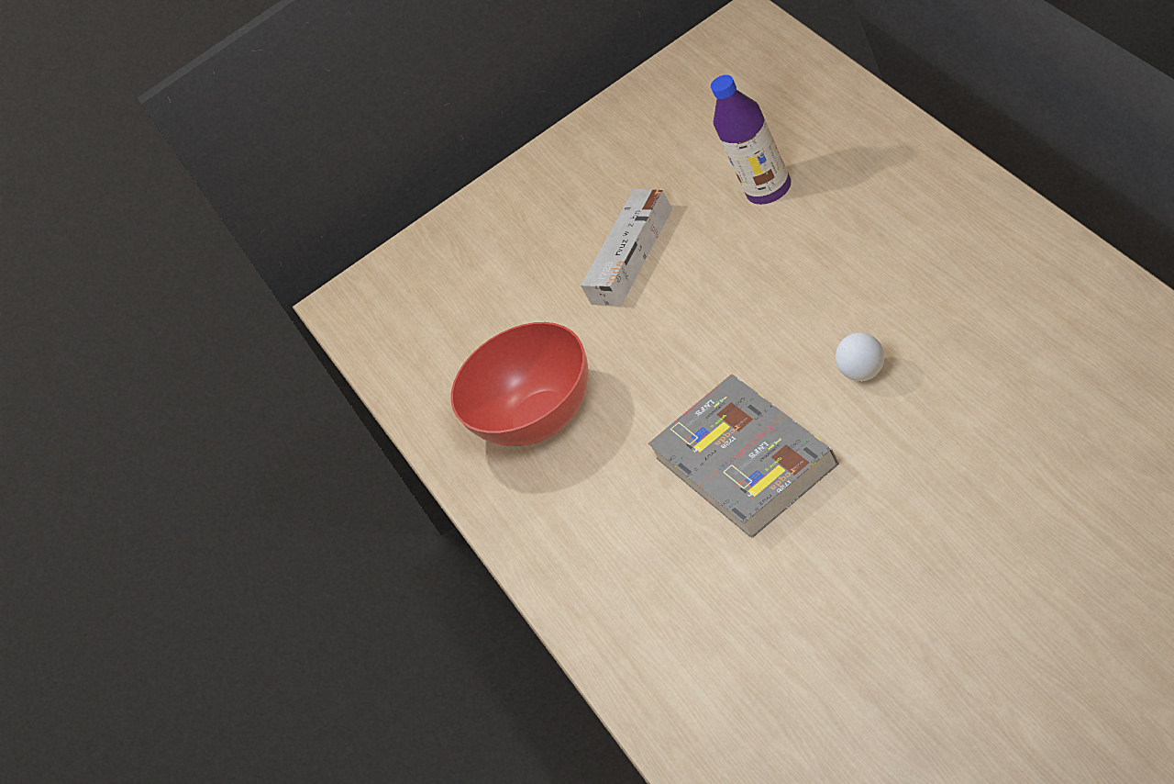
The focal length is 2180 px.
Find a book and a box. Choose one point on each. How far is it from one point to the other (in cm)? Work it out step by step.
Book: pixel (743, 454), depth ≈ 250.6 cm
Box: pixel (626, 247), depth ≈ 281.4 cm
Difference in the image plane ≈ 28.9 cm
Depth difference = 281.4 - 250.6 = 30.8 cm
Distance = √(difference in the image plane² + depth difference²) = √(28.9² + 30.8²) = 42.2 cm
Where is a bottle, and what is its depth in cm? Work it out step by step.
Location: (748, 143)
Edge pixels: (725, 148), (768, 128)
Apparent size = √((768 - 725)² + (148 - 128)²) = 47 px
Physical size ≈ 6.0 cm
Distance = focal length · physical size / apparent size = 2180 · 6.0 / 47 = 278.3 cm
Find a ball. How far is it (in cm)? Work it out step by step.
Location: (859, 356)
Edge pixels: (859, 332), (859, 380)
Apparent size = 380 - 332 = 48 px
Physical size ≈ 5.5 cm
Distance = focal length · physical size / apparent size = 2180 · 5.5 / 48 = 249.8 cm
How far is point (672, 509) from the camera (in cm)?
253.1
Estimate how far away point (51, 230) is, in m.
4.573
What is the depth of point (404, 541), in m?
3.551
